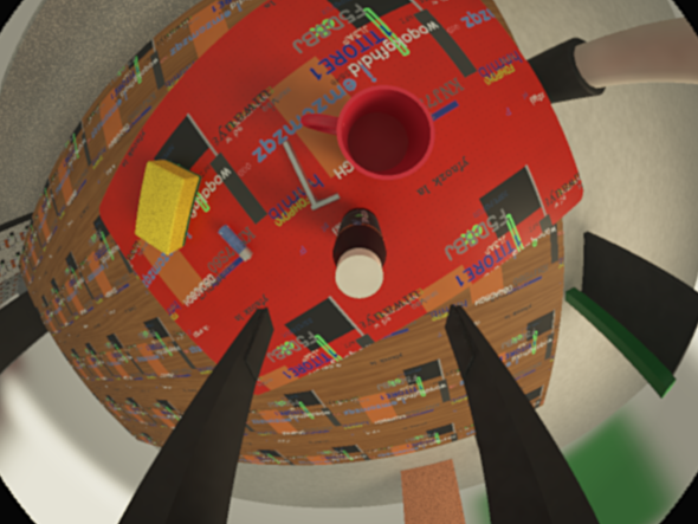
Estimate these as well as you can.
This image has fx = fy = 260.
Is the bottle seen at column 359, row 262 more in the foreground than the hex key seen at column 305, row 181? (yes/no) Answer: Yes
What is the Euclidean distance between the bottle seen at column 359, row 262 and the battery seen at column 236, row 243? Use cm. Number only. Answer: 19.2
Estimate the camera's range to the battery seen at column 236, row 243. Use cm. Number only. Answer: 28.6
In three-dimensional space, how far apart are the hex key seen at column 305, row 181 and the mug seen at column 380, row 131? Use cm. Number only. Answer: 9.5
